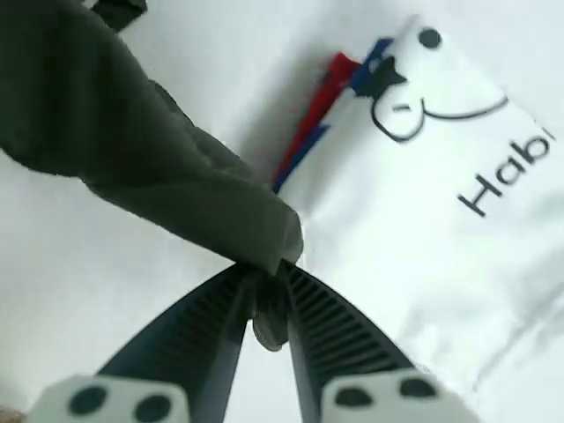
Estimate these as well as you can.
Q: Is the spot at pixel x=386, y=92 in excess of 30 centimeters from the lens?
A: No.
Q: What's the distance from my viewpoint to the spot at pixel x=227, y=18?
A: About 21 centimeters.
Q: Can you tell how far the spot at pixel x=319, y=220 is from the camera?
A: About 17 centimeters.
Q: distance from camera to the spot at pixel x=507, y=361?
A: About 20 centimeters.
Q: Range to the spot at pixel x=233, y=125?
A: About 22 centimeters.
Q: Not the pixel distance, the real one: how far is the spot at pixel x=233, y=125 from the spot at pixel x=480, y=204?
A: About 13 centimeters.
